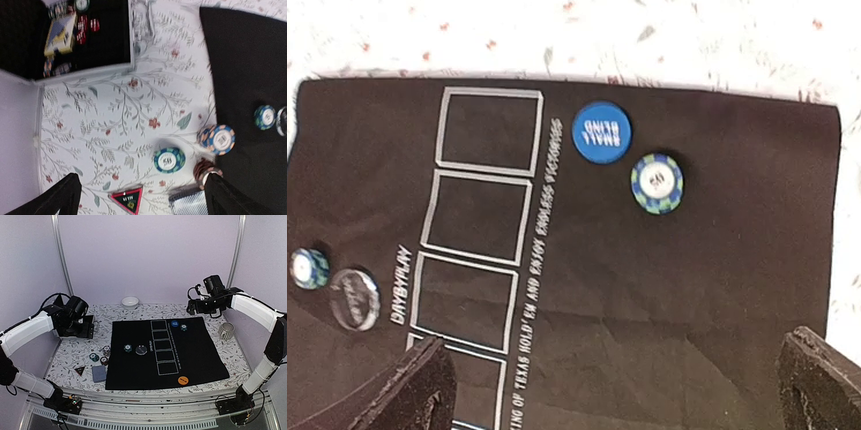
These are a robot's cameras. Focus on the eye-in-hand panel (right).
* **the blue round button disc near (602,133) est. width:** 4.8 centimetres.
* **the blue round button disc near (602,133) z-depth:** 32.6 centimetres.
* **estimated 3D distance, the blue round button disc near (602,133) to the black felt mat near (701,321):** 17.3 centimetres.
